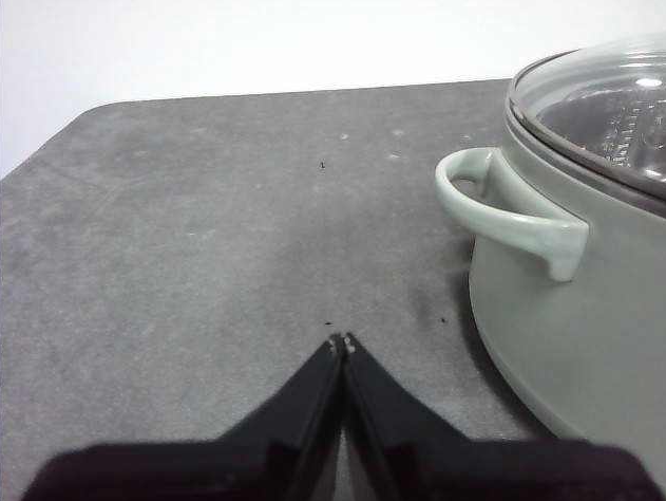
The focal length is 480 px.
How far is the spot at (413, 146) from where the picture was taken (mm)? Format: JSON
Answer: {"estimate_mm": 543}
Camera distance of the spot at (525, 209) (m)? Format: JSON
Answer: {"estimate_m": 0.188}
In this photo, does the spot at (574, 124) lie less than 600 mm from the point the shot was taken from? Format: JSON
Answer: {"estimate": true}
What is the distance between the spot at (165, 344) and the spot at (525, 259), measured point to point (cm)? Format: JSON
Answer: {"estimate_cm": 21.7}
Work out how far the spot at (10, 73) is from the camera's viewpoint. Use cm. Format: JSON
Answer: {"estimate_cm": 72.6}
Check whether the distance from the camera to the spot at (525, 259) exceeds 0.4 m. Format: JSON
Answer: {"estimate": false}
